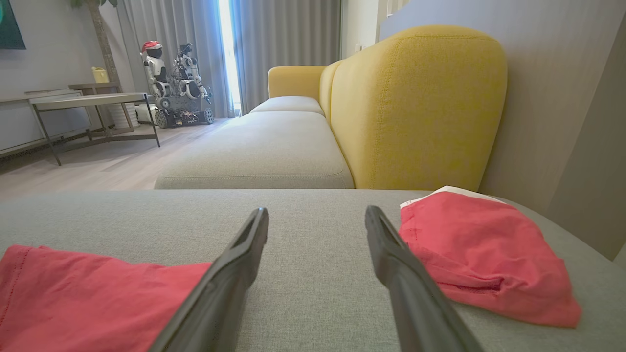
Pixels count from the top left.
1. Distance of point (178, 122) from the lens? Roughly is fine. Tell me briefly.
The z-distance from the camera to point (178, 122) is 120 inches.
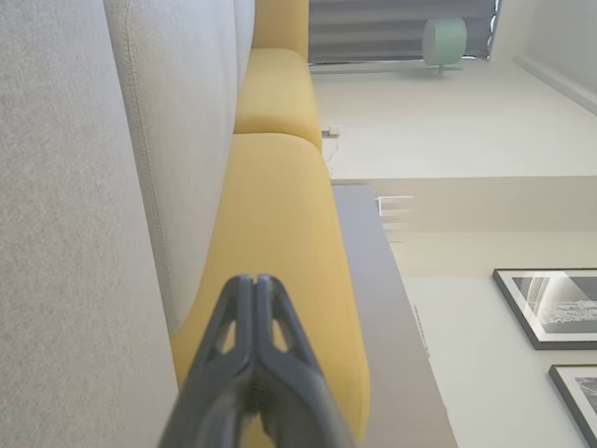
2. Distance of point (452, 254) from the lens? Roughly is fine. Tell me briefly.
The z-distance from the camera to point (452, 254) is 85 inches.
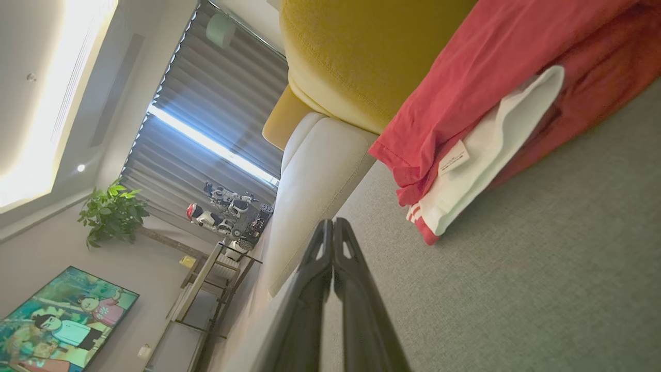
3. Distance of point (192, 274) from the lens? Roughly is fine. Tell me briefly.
The z-distance from the camera to point (192, 274) is 114 inches.
